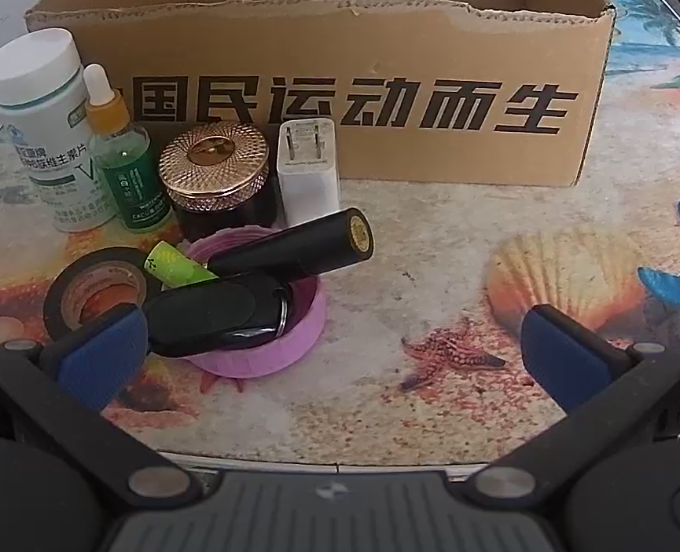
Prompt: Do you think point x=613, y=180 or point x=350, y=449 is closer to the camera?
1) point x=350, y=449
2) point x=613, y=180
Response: 1

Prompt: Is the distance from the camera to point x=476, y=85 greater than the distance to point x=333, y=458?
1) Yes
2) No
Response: 1

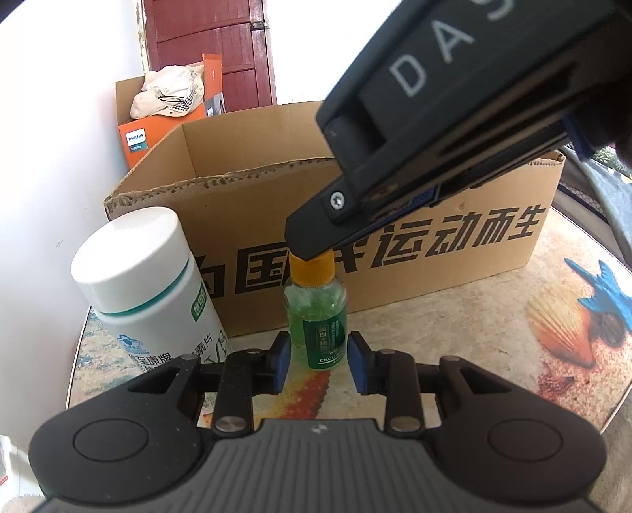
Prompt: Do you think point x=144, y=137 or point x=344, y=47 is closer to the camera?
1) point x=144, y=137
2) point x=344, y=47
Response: 1

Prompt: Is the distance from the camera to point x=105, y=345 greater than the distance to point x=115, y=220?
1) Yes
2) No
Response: 1

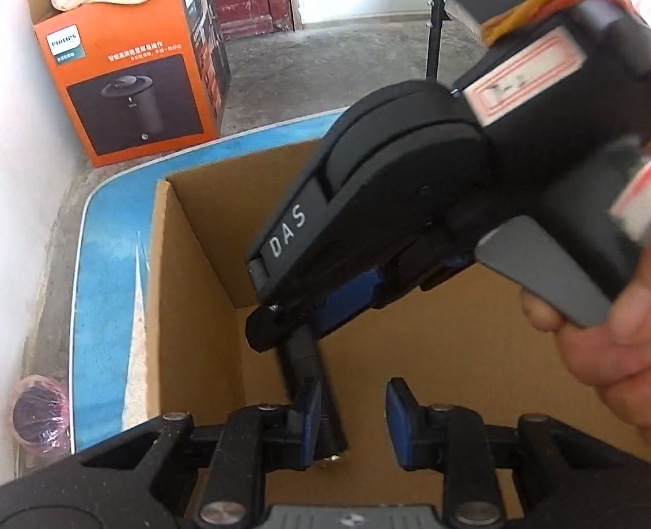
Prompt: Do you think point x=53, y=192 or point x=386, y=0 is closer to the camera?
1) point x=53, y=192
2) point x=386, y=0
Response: 1

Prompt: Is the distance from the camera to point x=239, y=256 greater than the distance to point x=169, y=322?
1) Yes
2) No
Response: 1

